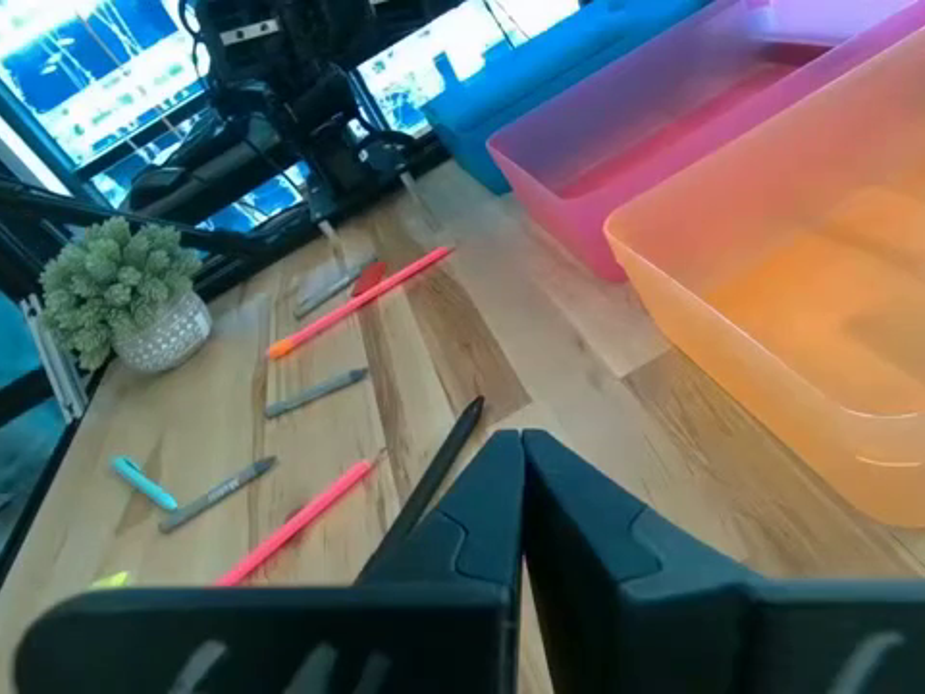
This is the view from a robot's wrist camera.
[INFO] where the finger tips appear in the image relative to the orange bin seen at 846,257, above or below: Below.
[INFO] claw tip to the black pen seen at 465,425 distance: 24.2cm.
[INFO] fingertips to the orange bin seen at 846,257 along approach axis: 21.8cm.
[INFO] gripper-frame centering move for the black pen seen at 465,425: Left by 1.3cm / down by 10.7cm.
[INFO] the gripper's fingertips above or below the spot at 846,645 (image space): Above.
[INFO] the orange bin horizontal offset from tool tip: Right by 18.2cm.
